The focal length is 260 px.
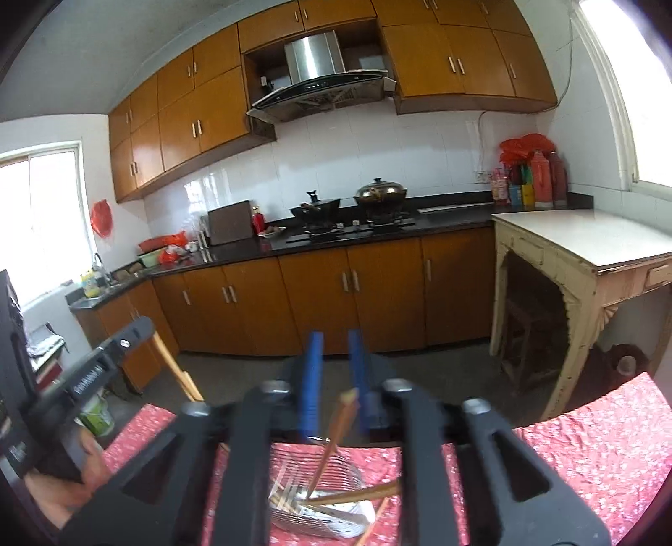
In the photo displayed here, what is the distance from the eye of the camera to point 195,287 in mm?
1489

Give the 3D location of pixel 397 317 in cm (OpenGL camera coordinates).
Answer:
(33.3, -23.0, -132.6)

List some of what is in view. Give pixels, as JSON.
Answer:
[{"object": "wire basket", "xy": [321, 490]}]

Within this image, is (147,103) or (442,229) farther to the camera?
(147,103)

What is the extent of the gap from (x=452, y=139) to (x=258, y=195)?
1.43 meters

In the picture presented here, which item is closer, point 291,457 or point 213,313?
point 291,457

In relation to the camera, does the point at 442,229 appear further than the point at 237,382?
No

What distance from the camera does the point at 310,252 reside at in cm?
127.8

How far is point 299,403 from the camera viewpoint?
7.4cm

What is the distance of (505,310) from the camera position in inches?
41.25

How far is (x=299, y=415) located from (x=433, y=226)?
1.22 metres

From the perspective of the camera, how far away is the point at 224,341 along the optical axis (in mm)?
1609

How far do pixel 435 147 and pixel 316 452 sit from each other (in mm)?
1729

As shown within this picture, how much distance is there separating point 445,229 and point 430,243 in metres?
0.10

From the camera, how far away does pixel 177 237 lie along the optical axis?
6.204 ft

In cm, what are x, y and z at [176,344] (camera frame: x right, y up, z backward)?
(-127.3, -56.2, -173.6)

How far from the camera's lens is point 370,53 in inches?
50.76

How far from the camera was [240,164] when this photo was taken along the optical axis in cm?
173.1
